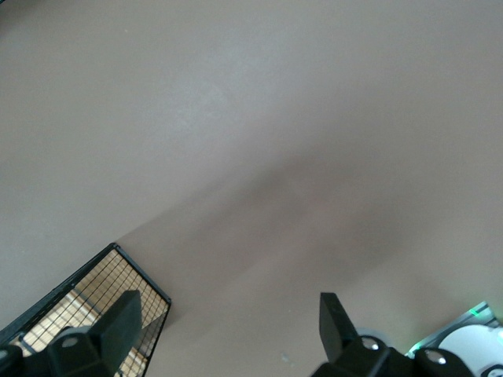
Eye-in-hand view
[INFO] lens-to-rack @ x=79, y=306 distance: 39.6 centimetres.
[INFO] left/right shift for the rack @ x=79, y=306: 21.5 centimetres left.
